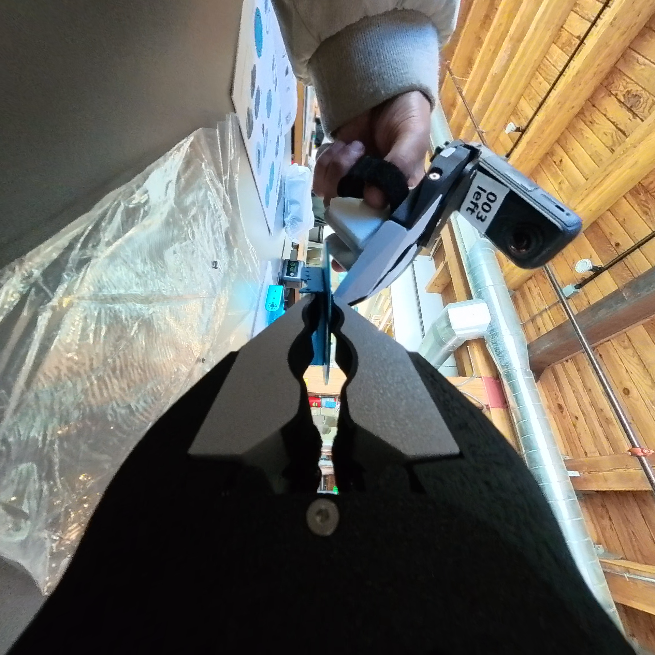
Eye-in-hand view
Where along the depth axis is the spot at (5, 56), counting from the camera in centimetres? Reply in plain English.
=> Close to 7.4 cm.
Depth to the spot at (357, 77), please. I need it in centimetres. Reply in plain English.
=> It's roughly 20.2 cm from the lens.
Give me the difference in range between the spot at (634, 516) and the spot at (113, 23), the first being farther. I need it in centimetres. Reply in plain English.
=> Approximately 200.2 cm.
